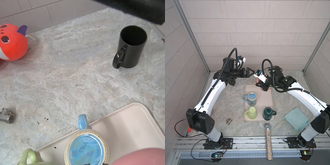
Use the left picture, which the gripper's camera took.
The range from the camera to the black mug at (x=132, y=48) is 39.1 centimeters.
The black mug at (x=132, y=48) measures 7.5 centimeters across.
